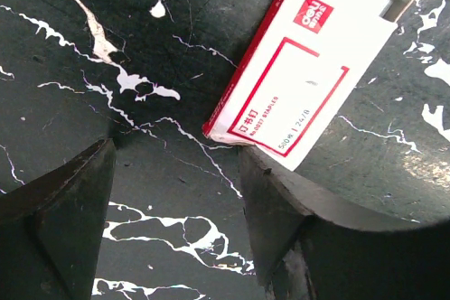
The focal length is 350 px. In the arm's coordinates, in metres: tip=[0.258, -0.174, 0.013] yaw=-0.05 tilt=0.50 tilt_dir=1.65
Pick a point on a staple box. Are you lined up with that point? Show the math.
Staple box: at (295, 82)
Where the gripper would land: (175, 144)
Offset right in the image: about 0.044 m
Offset up in the image: about 0.034 m
Image right, in the arm's axes = (cos(yaw), sin(yaw)) = (cos(-0.05), sin(-0.05)) = (0.999, -0.050)
Image up, in the arm's axes = (-sin(yaw), cos(yaw)) = (0.050, 0.999)
Move = offset right * image right + offset up * image up = 0.044 * (0.999, -0.050) + 0.034 * (0.050, 0.999) = (0.046, 0.032) m
New position = tip + move = (0.258, -0.174) + (0.046, 0.032) = (0.304, -0.142) m
Distance to move = sqrt(0.046^2 + 0.032^2) = 0.056 m
Lined up (within 0.02 m)? 0.056 >= 0.02, so no
